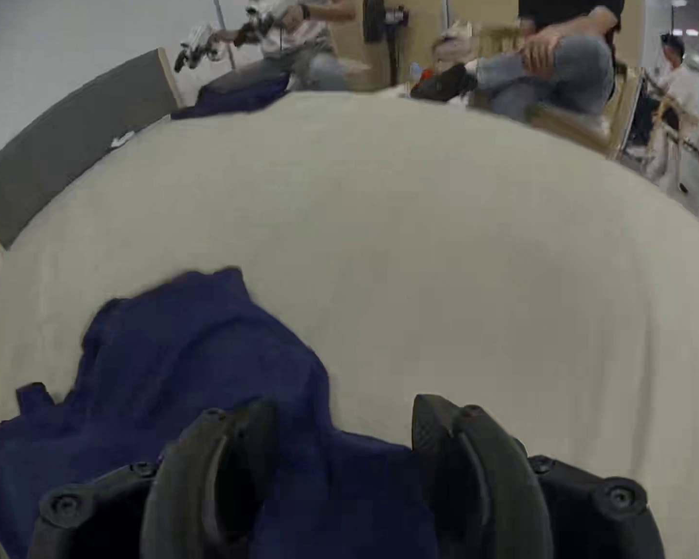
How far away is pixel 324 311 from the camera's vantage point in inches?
7.43

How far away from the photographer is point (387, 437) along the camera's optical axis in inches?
5.05

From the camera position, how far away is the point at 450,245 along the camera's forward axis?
0.217 m

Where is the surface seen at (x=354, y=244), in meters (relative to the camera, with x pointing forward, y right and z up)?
(0.230, 0.004, 0.029)

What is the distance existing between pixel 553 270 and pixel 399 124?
1.144 feet

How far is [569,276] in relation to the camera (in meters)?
0.182

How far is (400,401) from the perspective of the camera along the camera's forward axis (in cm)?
14.3

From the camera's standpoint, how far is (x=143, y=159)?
0.592 m

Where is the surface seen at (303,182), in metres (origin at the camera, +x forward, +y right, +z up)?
(0.311, -0.054, 0.115)

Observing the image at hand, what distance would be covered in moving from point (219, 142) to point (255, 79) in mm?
794

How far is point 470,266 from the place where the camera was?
0.659 feet

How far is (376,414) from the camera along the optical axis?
0.457 feet

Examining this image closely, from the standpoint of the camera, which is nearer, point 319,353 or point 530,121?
point 319,353

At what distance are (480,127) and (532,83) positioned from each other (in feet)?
1.330

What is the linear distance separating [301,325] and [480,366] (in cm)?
11.9

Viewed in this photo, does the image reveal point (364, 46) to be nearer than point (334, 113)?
No

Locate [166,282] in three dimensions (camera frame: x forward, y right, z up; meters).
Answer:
(0.228, -0.177, -0.002)

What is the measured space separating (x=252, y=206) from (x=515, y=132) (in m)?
0.444

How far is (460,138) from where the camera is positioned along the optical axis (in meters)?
0.359

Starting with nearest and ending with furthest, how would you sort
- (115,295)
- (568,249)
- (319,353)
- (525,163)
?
(319,353) < (568,249) < (115,295) < (525,163)

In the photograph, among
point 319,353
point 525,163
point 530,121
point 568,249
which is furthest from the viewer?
point 530,121

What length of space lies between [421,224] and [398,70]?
151.6cm

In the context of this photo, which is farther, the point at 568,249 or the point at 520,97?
the point at 520,97
